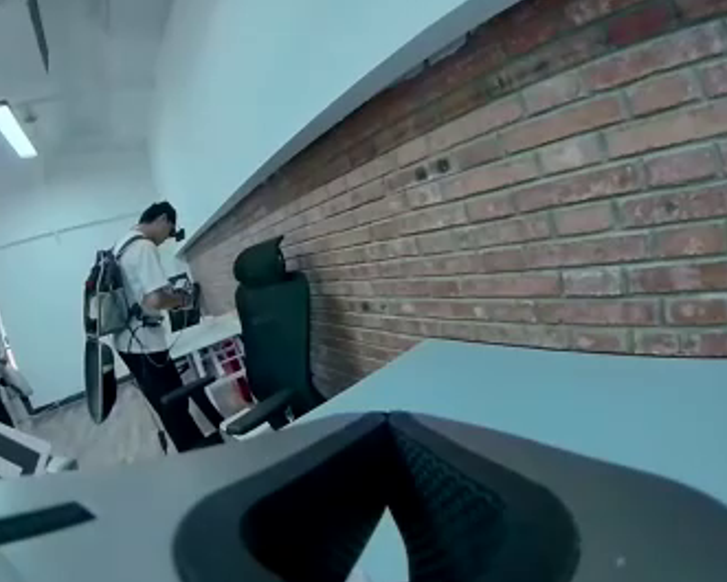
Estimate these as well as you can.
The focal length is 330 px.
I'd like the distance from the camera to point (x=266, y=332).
Depth: 1.327 meters.

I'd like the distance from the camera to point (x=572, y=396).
Depth: 0.478 meters.

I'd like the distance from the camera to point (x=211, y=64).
Depth: 1.296 meters.

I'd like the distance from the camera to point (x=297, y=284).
Depth: 1.179 meters.

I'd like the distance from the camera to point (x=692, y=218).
Depth: 0.357 meters.

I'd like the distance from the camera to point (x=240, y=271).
Depth: 1.380 meters.

